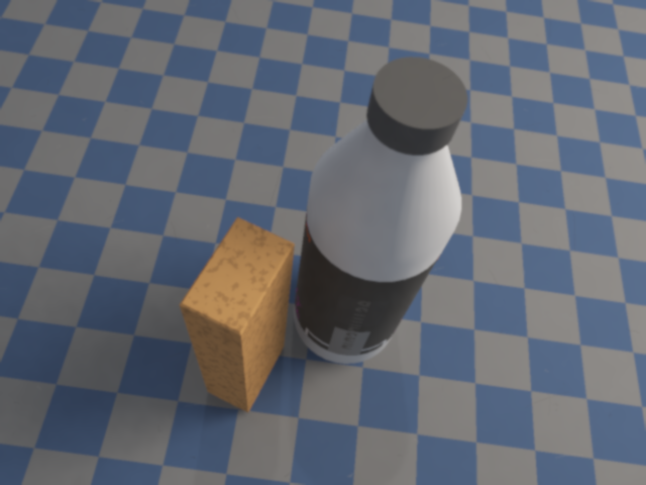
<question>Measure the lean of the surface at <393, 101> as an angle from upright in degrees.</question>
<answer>90</answer>
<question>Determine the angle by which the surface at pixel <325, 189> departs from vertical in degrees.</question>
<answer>25</answer>
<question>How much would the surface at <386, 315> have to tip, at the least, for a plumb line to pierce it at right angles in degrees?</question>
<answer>90</answer>
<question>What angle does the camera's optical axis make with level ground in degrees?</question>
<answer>61</answer>
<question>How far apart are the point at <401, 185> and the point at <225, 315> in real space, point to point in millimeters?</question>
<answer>76</answer>
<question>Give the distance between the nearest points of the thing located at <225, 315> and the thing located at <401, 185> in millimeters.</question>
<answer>11</answer>
